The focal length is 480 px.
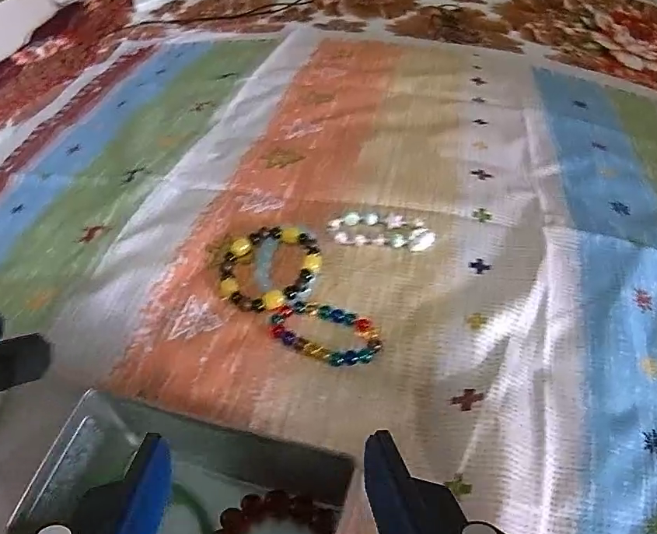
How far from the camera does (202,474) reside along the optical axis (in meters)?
0.240

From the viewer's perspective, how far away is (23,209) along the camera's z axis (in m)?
0.442

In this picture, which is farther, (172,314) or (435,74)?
(435,74)

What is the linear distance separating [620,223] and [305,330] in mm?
301

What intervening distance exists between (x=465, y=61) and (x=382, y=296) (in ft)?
1.538

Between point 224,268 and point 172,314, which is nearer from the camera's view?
point 172,314

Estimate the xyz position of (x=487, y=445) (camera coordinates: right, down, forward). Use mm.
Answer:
(92, 97, 246)

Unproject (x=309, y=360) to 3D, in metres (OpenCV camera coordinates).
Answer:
(-0.012, 0.059, 0.300)

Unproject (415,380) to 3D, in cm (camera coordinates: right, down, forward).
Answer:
(5.5, 6.8, 28.6)

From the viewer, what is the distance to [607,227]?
37.2 centimetres

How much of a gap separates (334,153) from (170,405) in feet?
0.966

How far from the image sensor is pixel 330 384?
0.286 m

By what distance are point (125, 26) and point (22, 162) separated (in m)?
0.507

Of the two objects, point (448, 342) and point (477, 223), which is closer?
point (448, 342)

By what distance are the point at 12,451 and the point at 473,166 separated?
44.9 centimetres

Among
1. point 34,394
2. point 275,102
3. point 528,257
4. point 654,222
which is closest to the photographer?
point 34,394

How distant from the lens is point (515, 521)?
21.1 cm

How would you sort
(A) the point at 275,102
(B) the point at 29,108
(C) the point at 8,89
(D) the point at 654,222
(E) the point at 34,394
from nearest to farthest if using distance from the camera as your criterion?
(E) the point at 34,394
(D) the point at 654,222
(A) the point at 275,102
(B) the point at 29,108
(C) the point at 8,89

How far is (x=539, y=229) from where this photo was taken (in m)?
0.371

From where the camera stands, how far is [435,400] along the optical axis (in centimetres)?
27.5

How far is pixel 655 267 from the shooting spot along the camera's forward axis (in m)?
0.338

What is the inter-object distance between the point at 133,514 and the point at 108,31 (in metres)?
1.046

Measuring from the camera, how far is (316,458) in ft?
0.615
